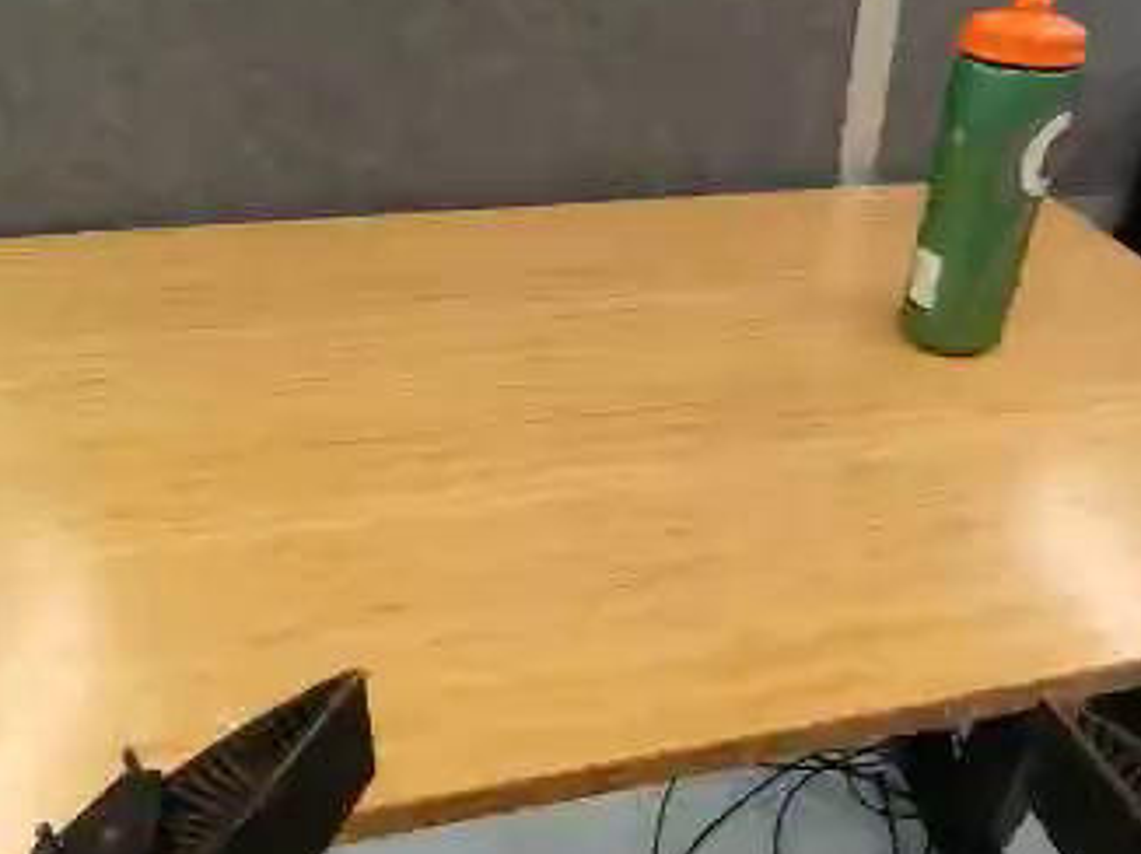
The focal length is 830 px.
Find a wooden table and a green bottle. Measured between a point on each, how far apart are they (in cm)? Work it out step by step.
Wooden table: pixel (421, 449), depth ≈ 49.1 cm
Green bottle: pixel (992, 194), depth ≈ 51.2 cm
Gap in the image plane ≈ 37.9 cm
Depth gap = 51.2 − 49.1 = 2.1 cm
Straight-line distance = √(gap in the image plane² + depth gap²) = √(37.9² + 2.1²) = 38.0 cm
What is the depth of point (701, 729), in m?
0.346
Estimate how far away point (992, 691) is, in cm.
36.8
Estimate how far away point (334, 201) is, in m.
0.767
